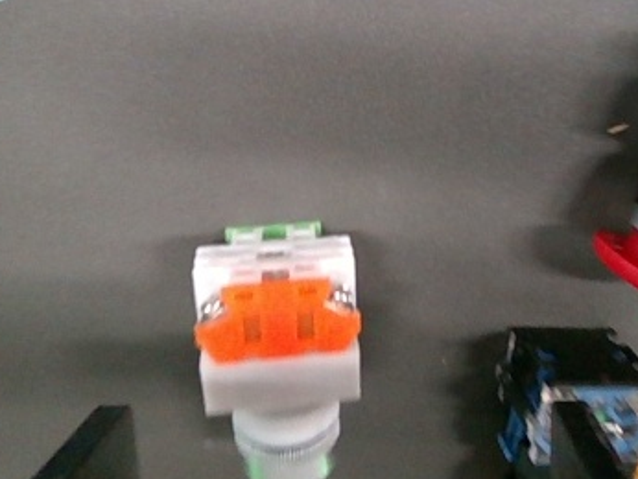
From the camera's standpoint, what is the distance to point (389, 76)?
0.168m

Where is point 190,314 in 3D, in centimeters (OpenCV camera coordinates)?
(-3.3, 1.9, 19.5)

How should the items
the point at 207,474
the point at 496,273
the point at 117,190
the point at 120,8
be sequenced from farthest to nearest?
the point at 207,474 → the point at 496,273 → the point at 117,190 → the point at 120,8

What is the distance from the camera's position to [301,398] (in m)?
0.175

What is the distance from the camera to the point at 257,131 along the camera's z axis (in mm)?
172

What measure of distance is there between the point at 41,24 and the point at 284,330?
86mm

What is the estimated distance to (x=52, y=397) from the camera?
20.4 centimetres

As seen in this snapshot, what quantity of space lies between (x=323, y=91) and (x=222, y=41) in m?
0.026

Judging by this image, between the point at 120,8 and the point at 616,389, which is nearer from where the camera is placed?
the point at 120,8

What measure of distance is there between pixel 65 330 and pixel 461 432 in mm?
119

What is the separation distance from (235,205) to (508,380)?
0.092 meters

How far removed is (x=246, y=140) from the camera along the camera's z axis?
0.174 meters

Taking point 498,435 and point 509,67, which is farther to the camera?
point 498,435

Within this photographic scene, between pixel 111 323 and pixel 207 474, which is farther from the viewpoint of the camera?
pixel 207 474

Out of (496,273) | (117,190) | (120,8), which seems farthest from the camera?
(496,273)

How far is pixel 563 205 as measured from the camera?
0.188m

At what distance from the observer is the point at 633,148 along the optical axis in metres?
0.182

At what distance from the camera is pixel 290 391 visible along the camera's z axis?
17.3 cm

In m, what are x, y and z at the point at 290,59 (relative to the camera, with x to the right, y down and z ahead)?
(-0.007, -0.042, 0.165)

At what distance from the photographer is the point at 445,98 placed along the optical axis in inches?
6.76

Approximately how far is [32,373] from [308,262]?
0.085m

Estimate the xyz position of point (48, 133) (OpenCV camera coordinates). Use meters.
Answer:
(-0.062, -0.025, 0.169)
